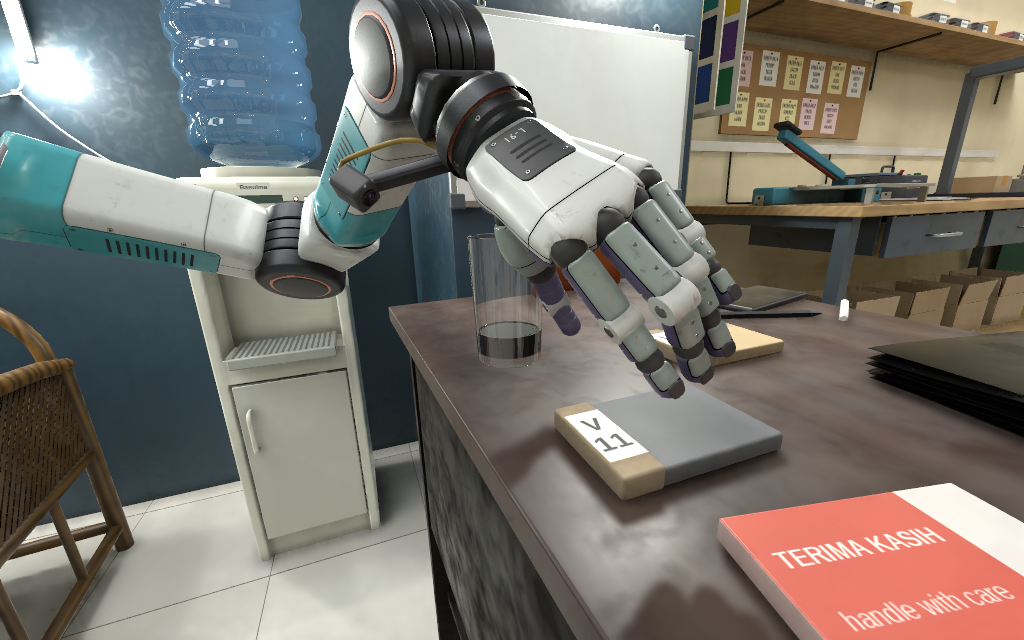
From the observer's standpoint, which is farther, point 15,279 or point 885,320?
point 15,279

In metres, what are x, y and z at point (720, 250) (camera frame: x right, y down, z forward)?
(0.975, -0.325, 1.890)

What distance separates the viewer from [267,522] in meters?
1.027

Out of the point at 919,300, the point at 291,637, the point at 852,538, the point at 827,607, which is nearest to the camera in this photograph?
the point at 827,607

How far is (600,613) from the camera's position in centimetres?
14.6

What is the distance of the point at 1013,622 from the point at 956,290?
102.60 inches

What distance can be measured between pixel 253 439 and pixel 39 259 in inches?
30.52

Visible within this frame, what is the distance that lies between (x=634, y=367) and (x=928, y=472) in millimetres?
186

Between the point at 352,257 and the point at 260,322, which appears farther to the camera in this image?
the point at 260,322

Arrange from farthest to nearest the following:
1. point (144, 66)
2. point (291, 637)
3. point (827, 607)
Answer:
1. point (144, 66)
2. point (291, 637)
3. point (827, 607)

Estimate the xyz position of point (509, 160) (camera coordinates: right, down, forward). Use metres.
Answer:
(-0.001, -0.083, 0.211)

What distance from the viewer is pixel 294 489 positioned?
1031 mm

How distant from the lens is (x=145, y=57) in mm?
1028

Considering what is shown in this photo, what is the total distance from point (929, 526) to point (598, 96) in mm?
851

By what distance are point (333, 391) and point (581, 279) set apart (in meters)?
0.969

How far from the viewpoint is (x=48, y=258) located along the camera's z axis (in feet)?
3.470

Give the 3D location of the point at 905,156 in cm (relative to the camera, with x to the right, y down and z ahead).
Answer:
(214.3, -89.0, 220.0)

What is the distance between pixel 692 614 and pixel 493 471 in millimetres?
113

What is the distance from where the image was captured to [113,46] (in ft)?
3.290

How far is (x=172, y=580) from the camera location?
1.008m

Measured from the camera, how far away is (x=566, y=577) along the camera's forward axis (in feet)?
0.526

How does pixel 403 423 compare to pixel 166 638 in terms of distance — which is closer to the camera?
pixel 166 638

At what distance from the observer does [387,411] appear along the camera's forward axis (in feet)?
4.918
